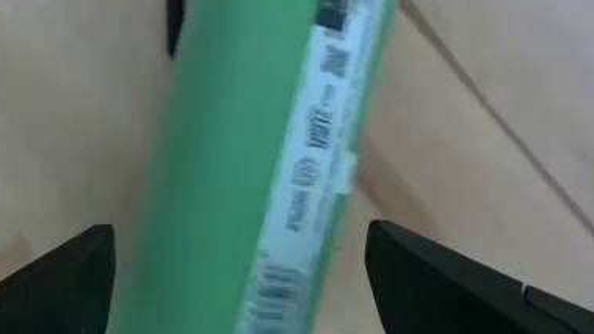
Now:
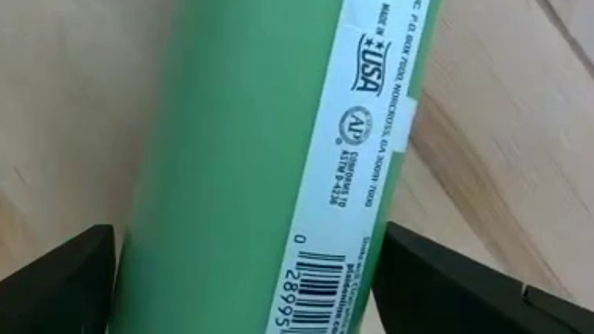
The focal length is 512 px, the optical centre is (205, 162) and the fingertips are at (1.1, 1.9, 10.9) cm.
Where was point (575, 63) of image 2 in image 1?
[494, 127]
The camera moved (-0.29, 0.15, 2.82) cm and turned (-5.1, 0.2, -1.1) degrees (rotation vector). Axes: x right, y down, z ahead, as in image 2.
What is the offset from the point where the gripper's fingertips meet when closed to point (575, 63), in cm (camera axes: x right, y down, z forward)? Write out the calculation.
Match in image 1: (494, 127)
Lens distortion: small
Corrected for the turn = (494, 127) rotated by (5.1, -0.2, 1.1) degrees = (495, 87)
Parallax in x = 495 - 575 = -80 px
Pixels from centre = 495 - 205 = 290 px
Depth = (focal length * move right - pixels from centre * move ahead) / parallax = (512 * (-0.29) - 290 * 2.82) / (-80) = (-148.48 - 817.8) / (-80) = -966.28 / (-80) = 12.1 cm
Right of the camera: about 8.9 cm
Down from the camera: about -2.4 cm
From the fingertips = (right, down, depth) - fingertips = (8.9, -2.4, 12.1) - (1.1, 1.9, 10.9) = (7.8, -4.3, 1.2) cm
If I closed now, would that point be between the fingertips? no
